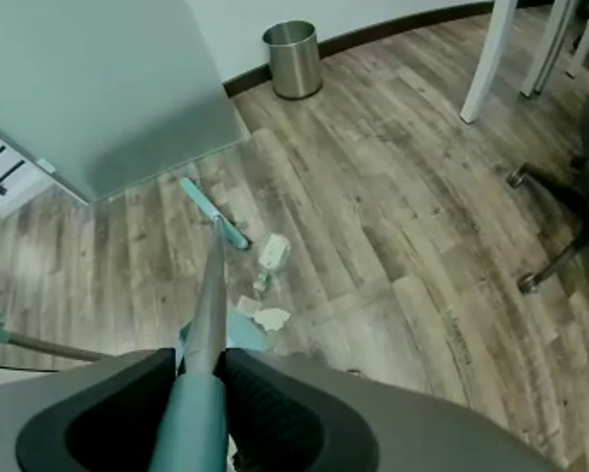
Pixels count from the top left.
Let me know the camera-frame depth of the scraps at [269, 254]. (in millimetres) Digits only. 869
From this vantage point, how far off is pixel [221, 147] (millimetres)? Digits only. 1095
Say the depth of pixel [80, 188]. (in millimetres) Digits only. 954
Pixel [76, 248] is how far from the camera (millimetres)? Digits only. 960
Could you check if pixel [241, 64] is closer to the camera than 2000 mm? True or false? true
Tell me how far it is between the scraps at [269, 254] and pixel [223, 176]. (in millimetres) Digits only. 412
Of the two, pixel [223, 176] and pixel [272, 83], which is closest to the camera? pixel [223, 176]
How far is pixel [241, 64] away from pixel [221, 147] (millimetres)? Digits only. 463
